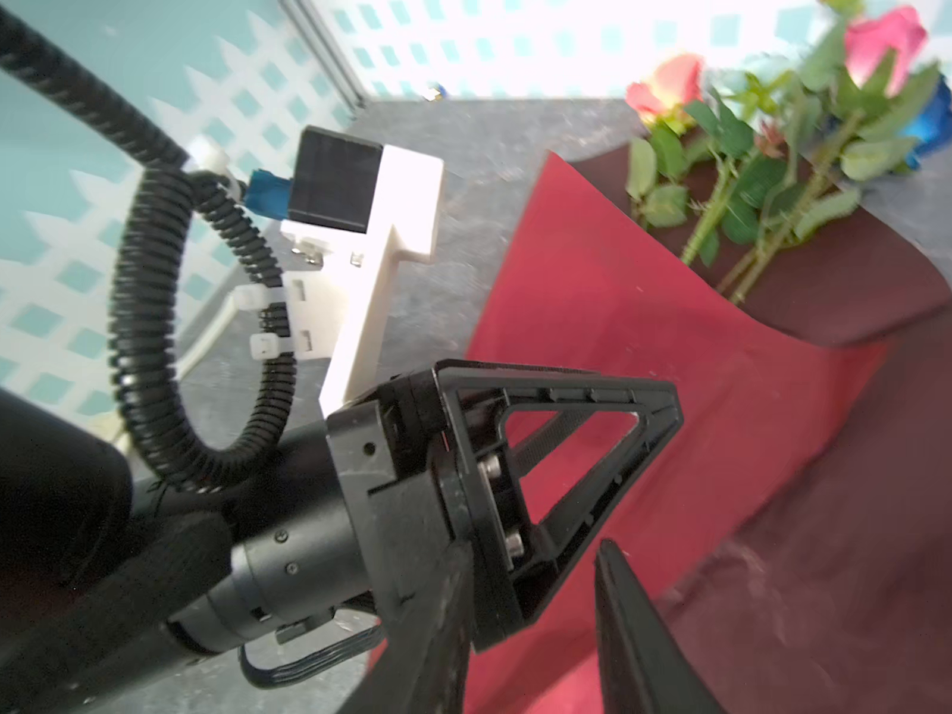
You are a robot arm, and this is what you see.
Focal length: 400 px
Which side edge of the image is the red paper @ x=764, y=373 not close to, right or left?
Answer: left
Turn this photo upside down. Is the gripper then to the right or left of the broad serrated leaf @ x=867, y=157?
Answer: right
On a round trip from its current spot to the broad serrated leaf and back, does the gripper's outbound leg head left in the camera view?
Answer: no
